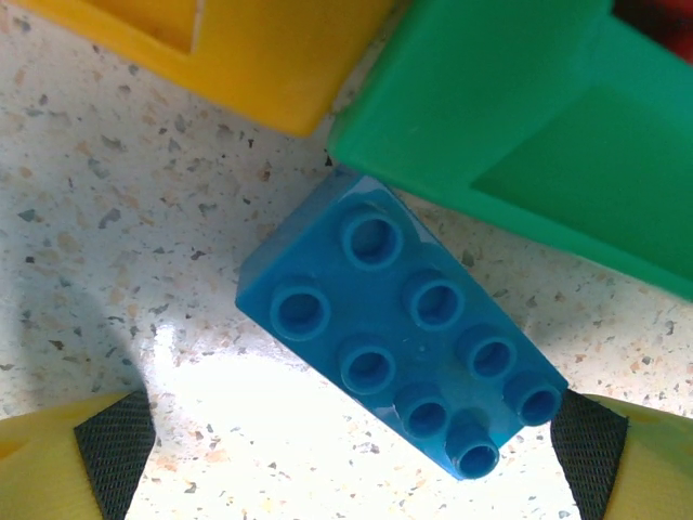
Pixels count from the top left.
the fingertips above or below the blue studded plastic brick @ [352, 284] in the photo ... below
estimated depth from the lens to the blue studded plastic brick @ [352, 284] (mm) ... 69
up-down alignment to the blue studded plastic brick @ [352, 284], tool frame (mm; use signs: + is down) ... -38
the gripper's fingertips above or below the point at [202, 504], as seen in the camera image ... above
